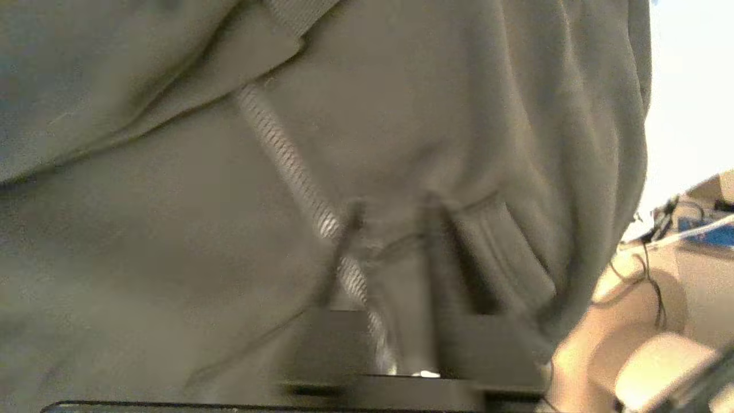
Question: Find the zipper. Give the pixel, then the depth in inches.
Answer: (287, 167), 7.2 inches

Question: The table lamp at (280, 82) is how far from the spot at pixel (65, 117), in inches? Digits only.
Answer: table lamp not visible

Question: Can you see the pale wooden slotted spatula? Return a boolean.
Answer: false

